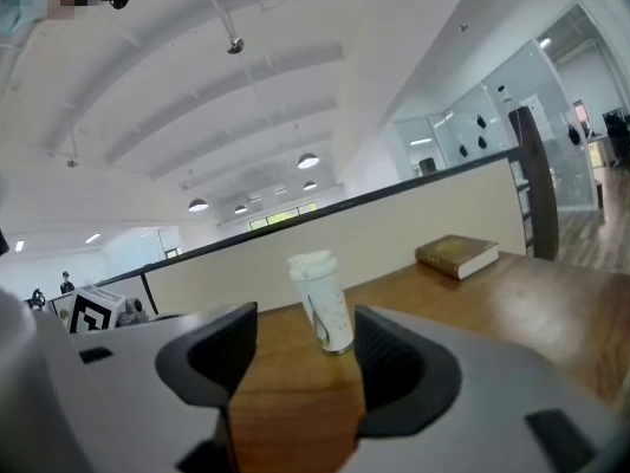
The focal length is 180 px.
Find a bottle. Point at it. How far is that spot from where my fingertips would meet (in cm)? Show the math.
Where the fingertips would meet: at (293, 301), depth ≈ 10.7 cm
Bottle: at (325, 303), depth ≈ 27.1 cm
Forward = object depth − fingertip depth = 27.1 − 10.7 = 16.4 cm
Right of the fingertips ≈ 4.2 cm
Down from the fingertips ≈ 8.6 cm
Straight-line distance = √(forward² + right² + down²) = √(16.4² + 4.2² + 8.6²) = 19.0 cm
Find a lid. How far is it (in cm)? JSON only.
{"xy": [311, 263], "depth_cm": 27.9}
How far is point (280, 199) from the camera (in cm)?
636.9
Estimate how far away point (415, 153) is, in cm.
327.3
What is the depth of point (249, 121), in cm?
374.0
